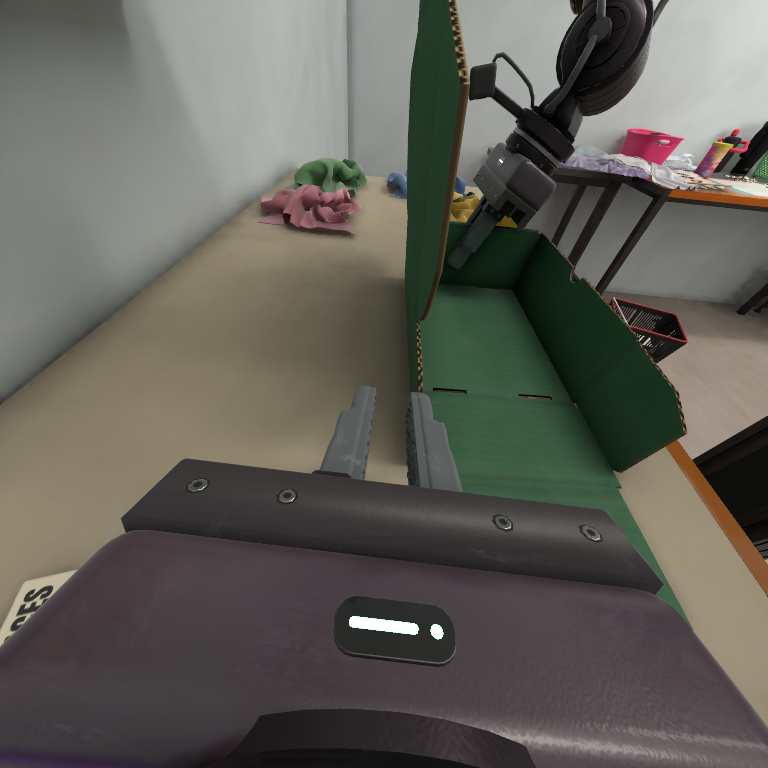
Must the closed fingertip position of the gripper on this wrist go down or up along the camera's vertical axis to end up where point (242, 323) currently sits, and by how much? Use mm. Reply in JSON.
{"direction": "up", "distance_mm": 83}

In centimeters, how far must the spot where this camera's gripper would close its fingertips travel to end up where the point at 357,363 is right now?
15.4

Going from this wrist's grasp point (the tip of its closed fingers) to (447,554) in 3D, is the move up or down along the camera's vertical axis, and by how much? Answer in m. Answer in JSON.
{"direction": "down", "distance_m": 0.023}

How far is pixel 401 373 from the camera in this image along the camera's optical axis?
0.304m

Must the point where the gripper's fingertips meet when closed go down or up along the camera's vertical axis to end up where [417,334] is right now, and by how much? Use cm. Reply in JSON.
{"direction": "up", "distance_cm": 4.8}

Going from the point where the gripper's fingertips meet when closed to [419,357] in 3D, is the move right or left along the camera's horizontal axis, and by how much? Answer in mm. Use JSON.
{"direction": "right", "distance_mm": 20}

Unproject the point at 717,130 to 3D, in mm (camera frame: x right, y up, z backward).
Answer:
(1698, 1291, -1485)

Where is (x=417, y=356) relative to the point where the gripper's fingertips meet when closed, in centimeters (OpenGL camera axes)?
(1.9, 3.1, -3.9)

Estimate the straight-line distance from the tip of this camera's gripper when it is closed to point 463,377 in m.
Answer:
0.159

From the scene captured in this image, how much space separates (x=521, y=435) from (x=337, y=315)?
0.815ft

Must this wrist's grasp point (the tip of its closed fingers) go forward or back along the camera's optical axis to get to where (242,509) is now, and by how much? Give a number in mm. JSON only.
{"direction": "back", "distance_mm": 101}

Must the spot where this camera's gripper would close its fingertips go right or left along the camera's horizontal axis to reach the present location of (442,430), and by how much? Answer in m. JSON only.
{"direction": "right", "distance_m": 0.021}

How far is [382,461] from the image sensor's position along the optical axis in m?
0.234

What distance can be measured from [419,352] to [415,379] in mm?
22

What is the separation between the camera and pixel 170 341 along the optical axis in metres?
0.312

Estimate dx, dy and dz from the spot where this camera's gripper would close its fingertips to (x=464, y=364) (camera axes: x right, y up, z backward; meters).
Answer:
(0.083, 0.033, -0.151)

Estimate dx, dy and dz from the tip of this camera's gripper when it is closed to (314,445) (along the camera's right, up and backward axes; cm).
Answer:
(-6.1, -3.9, -7.6)

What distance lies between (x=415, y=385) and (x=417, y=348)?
0.027m

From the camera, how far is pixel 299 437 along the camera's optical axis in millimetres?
243

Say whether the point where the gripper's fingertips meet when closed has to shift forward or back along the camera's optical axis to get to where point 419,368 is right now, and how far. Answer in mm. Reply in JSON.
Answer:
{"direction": "forward", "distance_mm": 31}
